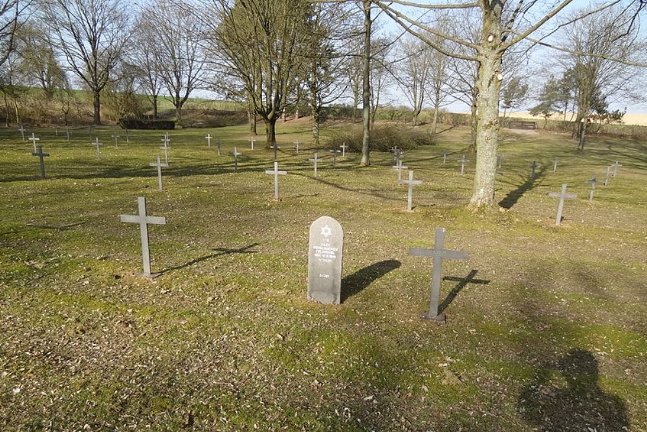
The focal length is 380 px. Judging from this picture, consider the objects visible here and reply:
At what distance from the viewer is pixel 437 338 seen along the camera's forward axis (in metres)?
4.52

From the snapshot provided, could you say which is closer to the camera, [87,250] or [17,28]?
[87,250]

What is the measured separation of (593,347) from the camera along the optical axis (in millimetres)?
4402

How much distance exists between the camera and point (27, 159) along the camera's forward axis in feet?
58.7

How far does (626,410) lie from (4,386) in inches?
217

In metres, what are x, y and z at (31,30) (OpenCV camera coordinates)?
(-29.88, -19.00, 39.16)

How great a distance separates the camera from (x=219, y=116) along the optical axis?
2346 inches

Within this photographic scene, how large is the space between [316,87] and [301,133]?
47.6 ft

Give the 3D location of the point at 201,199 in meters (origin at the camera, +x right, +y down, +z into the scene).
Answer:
(-3.67, -0.51, 11.53)

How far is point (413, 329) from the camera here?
4.68 meters

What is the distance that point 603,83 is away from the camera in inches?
1307

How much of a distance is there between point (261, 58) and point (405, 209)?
13.3m

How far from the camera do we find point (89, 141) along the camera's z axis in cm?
2719

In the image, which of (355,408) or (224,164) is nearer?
(355,408)

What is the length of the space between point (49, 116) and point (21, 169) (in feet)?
112

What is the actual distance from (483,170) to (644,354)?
5.61 metres

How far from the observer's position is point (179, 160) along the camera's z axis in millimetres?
20344

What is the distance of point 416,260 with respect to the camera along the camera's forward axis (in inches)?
282

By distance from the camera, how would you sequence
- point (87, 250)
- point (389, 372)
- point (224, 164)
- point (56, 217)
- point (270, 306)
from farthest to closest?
point (224, 164), point (56, 217), point (87, 250), point (270, 306), point (389, 372)

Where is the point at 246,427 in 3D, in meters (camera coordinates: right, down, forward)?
(-0.62, 1.70, 3.07)

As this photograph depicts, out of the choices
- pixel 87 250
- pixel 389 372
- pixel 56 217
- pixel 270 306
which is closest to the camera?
pixel 389 372

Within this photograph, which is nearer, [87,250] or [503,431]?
[503,431]

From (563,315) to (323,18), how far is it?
78.4 ft
